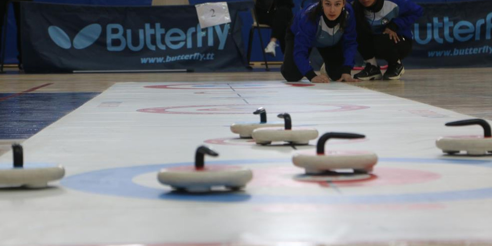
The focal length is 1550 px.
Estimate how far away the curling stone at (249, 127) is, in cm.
513.7
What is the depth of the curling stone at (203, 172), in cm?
304.5
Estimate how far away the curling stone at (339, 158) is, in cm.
348.0
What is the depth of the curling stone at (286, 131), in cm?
464.8
